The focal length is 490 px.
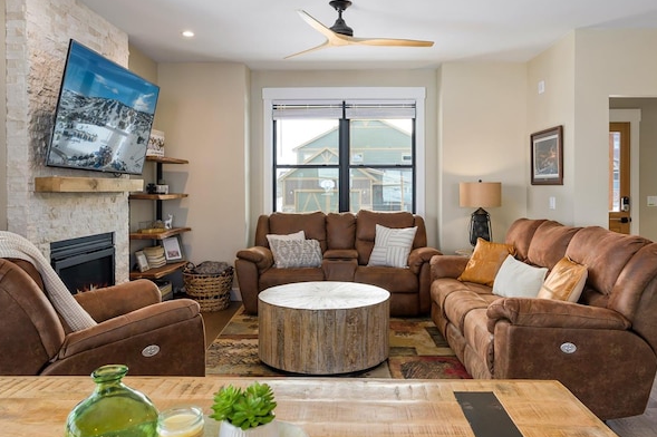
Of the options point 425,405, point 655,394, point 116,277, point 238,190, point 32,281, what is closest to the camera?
point 425,405

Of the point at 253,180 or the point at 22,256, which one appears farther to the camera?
the point at 253,180

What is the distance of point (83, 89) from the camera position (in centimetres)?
329

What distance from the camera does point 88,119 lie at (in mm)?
3417

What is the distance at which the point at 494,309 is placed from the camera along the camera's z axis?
2564 mm

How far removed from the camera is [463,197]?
5.08 metres

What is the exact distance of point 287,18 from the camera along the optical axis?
397cm

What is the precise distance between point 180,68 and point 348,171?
225 cm

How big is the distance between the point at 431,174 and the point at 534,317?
3.42 m

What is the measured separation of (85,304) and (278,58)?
3475mm

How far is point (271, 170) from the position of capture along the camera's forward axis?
5.80 m

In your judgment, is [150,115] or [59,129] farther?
[150,115]

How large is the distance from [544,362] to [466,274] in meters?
1.58

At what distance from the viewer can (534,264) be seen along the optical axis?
3727 millimetres

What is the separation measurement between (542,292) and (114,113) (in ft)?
10.8

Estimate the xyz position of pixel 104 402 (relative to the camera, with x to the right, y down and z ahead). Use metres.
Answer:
(-0.42, 0.34, 0.90)

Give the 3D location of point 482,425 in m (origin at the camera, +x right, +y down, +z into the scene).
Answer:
(0.34, 0.46, 1.09)

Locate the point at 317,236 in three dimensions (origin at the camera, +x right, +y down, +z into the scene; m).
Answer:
(-0.12, 0.20, 5.40)

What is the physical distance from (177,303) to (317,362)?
1071 mm

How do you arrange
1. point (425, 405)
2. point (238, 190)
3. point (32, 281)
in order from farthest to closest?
point (238, 190) → point (32, 281) → point (425, 405)

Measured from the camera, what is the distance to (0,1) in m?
2.93

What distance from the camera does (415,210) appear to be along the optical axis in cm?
586

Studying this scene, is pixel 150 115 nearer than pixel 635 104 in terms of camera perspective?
Yes
